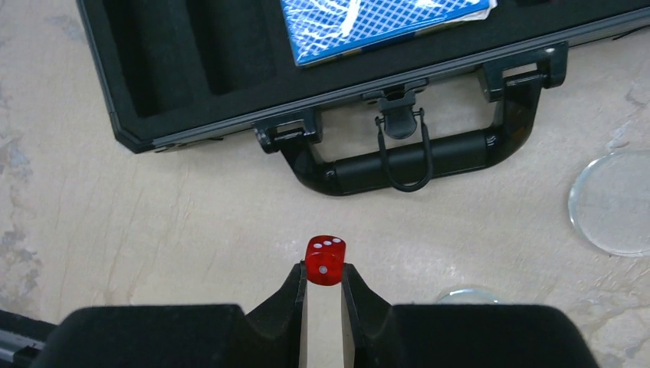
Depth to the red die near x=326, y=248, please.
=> Looks like 15.1 cm.
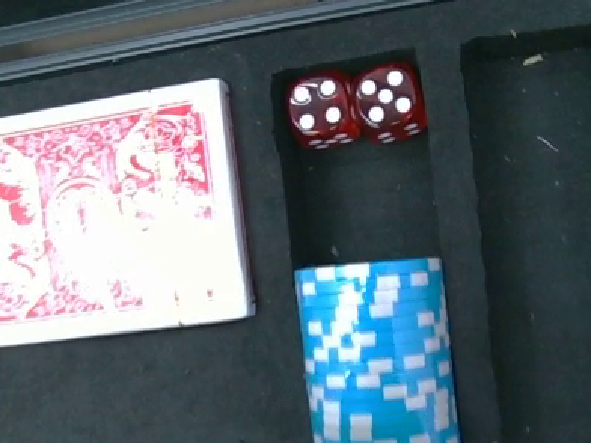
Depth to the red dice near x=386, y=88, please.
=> Looks like 17.7 cm.
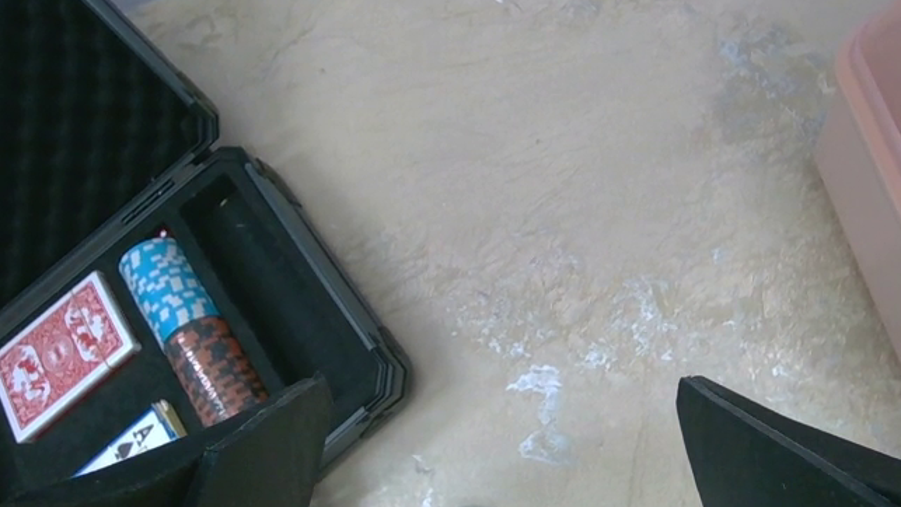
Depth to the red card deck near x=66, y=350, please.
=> Looks like 37.7 cm.
